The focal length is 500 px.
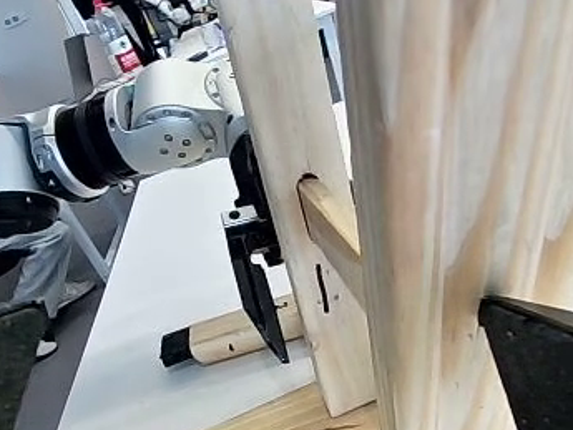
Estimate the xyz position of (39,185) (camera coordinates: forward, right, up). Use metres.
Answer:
(0.357, -0.178, 0.022)

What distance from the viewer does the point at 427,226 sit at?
0.095 metres

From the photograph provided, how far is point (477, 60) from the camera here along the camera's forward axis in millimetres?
86

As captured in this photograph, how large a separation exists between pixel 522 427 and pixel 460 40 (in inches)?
2.51

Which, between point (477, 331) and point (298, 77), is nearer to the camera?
point (477, 331)

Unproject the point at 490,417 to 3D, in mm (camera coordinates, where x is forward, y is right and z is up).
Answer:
(121, 49, -49)

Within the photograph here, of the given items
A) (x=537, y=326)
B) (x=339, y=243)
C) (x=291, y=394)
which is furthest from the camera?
(x=291, y=394)

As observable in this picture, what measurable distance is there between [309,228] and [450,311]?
0.472 ft

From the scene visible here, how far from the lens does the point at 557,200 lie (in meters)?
0.100

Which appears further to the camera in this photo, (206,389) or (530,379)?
(206,389)

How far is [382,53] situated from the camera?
0.085 meters

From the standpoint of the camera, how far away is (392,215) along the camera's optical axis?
9.5 cm

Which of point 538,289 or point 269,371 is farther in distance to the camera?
point 269,371

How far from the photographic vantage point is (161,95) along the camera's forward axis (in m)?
0.326

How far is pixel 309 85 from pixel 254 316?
146 millimetres

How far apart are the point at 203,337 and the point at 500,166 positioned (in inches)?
12.00

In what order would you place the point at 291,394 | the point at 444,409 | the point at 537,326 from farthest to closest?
the point at 291,394
the point at 444,409
the point at 537,326

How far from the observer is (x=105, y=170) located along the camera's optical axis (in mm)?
353

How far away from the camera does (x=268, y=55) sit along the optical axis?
223 mm

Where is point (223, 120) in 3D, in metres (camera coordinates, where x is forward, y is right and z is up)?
(0.332, -0.041, 0.060)

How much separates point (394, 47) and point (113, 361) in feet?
1.345

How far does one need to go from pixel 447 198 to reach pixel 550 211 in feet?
0.074

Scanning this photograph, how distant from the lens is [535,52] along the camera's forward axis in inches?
3.46
